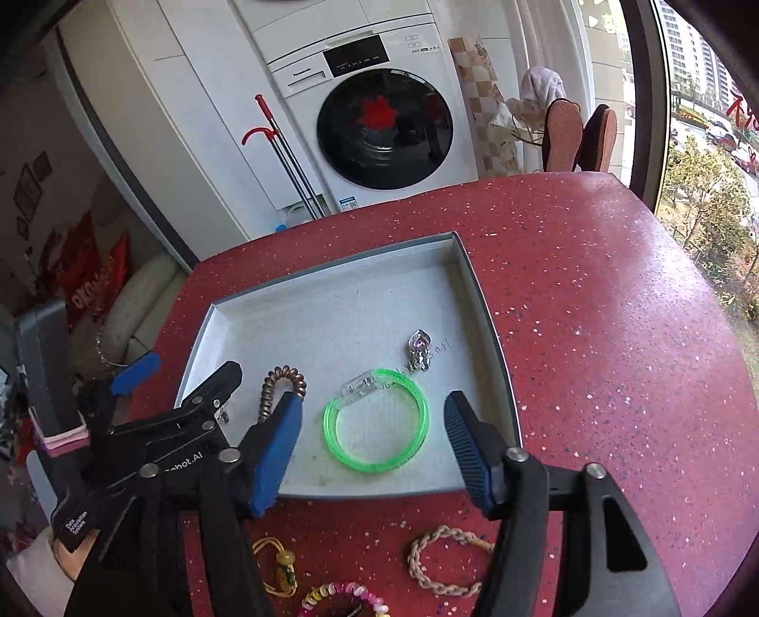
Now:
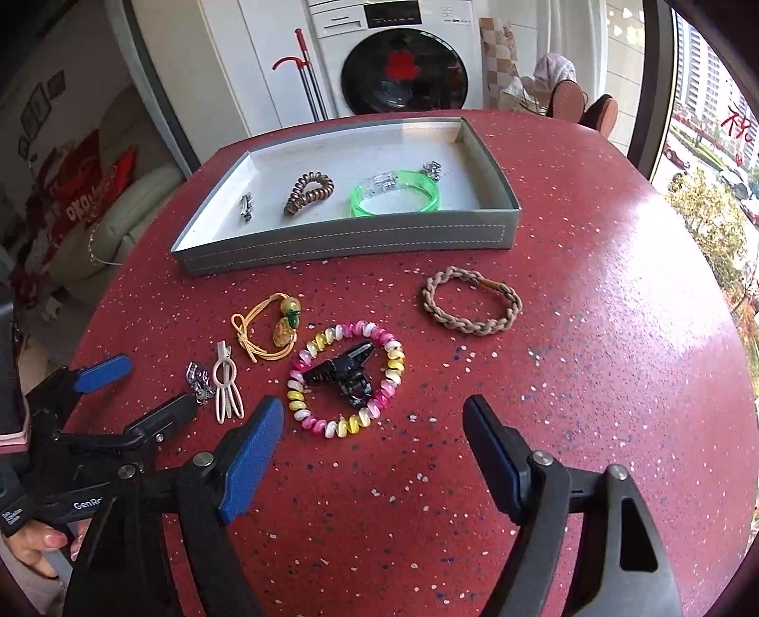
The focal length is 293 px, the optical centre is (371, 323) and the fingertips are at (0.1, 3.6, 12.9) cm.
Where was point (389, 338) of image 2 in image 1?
[377, 602]
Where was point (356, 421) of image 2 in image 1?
out of view
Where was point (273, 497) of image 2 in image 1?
out of view
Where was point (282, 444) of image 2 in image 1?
out of view
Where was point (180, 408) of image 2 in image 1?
out of view
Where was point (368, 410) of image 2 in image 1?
out of view
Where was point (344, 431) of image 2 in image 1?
out of view
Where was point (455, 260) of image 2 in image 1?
[445, 508]
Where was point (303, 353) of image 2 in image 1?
[305, 603]
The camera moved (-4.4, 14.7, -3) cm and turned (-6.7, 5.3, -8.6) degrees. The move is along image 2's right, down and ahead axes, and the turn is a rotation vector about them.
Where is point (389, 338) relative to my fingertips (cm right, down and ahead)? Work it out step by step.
Match in image 1: (377, 602)
Lens distortion: too large to triangulate
Estimated depth: about 16.6 cm
Right of the camera = (x - centre x) * depth / focal length = (389 - 371) * 16.6 / 293 = 1.0 cm
Down from the camera = (y - centre y) * depth / focal length = (338 - 323) * 16.6 / 293 = 0.8 cm
Offset = (right, down, depth) - fingertips = (1.0, 0.8, 16.6) - (0.1, 3.6, 12.9) = (0.9, -2.8, 3.7) cm
If I closed now, would that point be between the fingertips? no
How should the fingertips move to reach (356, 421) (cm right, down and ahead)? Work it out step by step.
Match in image 1: out of view, so can't triangulate
Estimated depth: about 14.4 cm
Right of the camera: about -0.8 cm
Down from the camera: about 5.0 cm
Offset = (right, down, depth) - fingertips = (-0.8, 5.0, 14.4) - (0.1, 3.6, 12.9) = (-0.9, 1.4, 1.5) cm
If I closed now, would that point be between the fingertips? maybe
